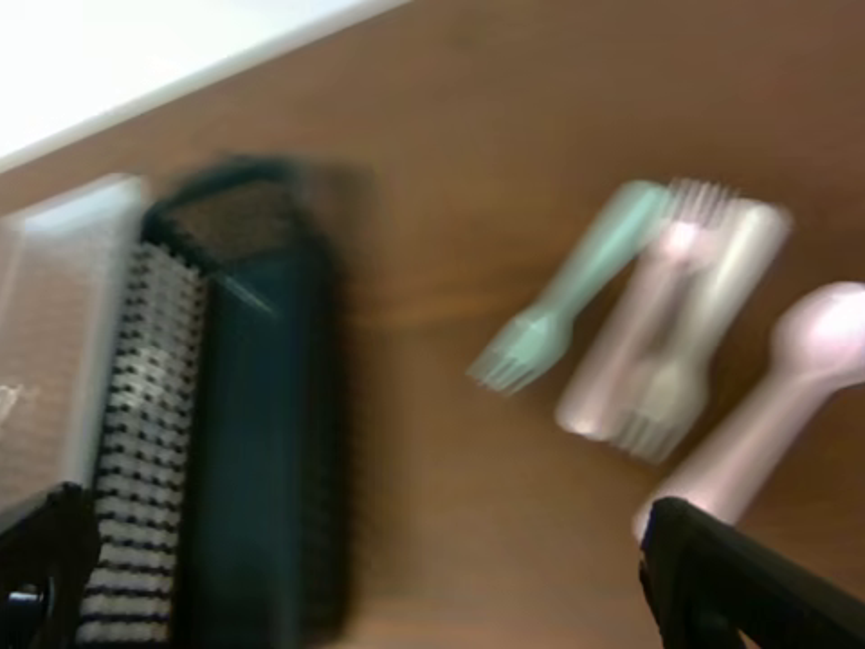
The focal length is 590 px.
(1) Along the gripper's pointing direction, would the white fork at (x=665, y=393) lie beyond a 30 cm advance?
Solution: nope
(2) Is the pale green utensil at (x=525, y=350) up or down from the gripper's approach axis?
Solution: down
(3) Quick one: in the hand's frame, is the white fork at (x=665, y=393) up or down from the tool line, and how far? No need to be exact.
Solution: 3 in down
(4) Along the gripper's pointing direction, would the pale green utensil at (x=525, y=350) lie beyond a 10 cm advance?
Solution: yep
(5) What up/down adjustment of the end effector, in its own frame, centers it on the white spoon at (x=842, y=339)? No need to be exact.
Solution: 2 in down
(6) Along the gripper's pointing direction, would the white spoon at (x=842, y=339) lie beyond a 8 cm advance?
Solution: yep
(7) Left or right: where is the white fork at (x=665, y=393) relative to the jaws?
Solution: right
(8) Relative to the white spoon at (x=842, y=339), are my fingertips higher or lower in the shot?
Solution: lower
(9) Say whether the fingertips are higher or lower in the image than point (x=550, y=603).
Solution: higher
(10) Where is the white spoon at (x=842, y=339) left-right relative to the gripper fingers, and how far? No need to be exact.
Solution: 9 in right
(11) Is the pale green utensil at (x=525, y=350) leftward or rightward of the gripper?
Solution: right
